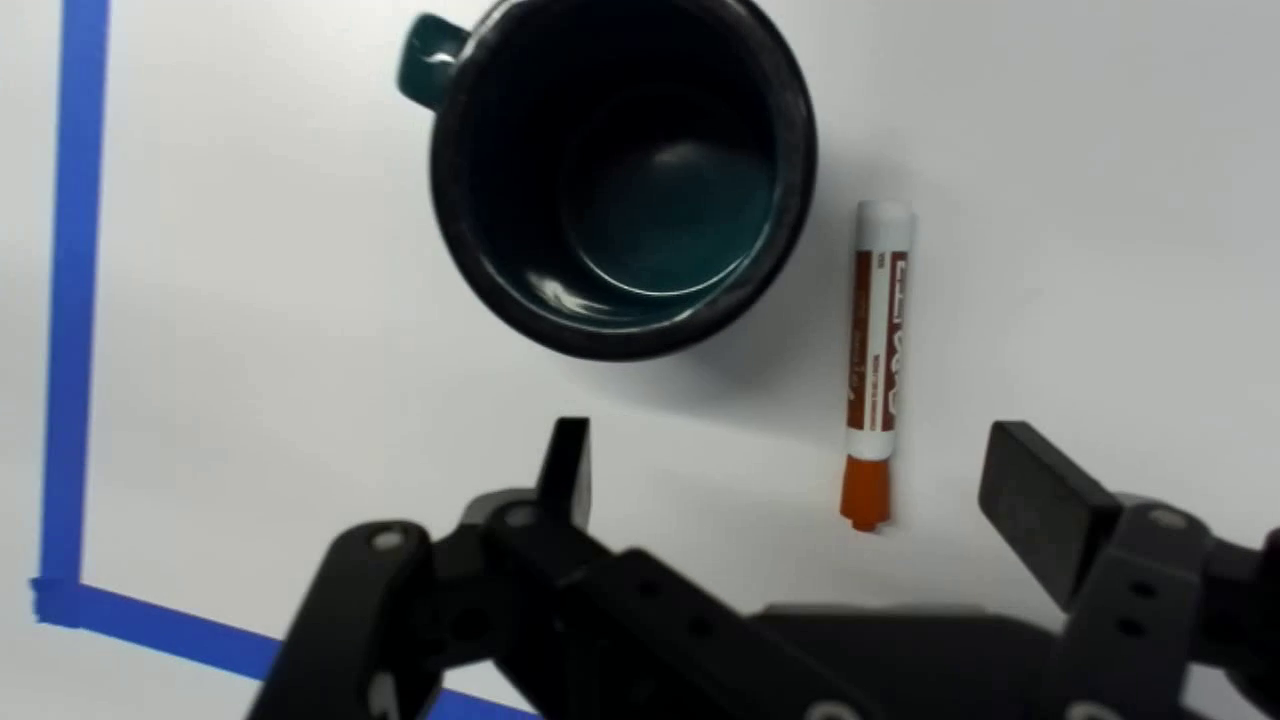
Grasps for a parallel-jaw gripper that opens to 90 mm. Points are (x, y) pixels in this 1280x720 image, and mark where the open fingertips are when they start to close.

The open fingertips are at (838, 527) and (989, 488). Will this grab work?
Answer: No

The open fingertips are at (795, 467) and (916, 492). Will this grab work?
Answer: No

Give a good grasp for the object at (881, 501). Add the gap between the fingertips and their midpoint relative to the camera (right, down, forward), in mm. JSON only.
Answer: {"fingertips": [[818, 368], [927, 373]], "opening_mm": 39, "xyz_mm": [84, 3, 271]}

